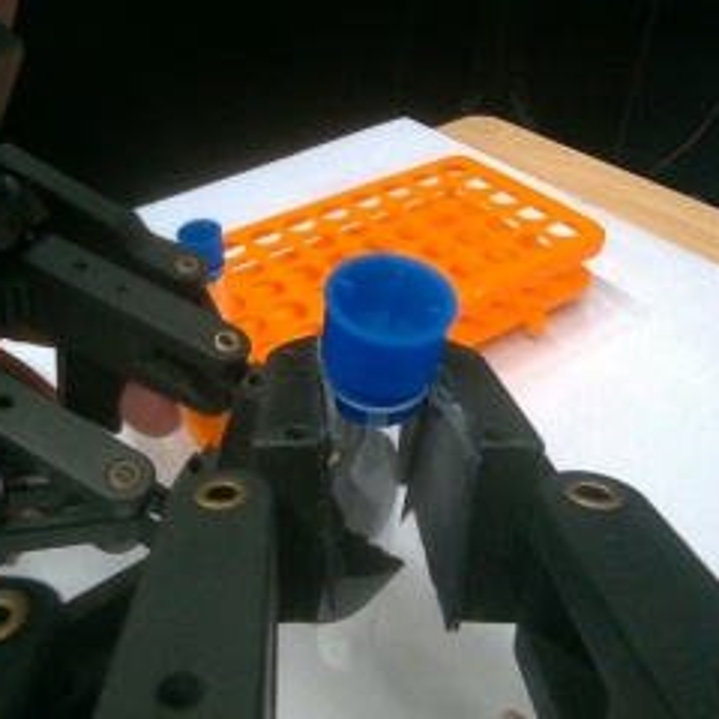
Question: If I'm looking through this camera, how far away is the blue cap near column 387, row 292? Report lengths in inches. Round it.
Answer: 3 in

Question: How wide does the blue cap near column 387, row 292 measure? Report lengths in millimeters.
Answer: 13 mm

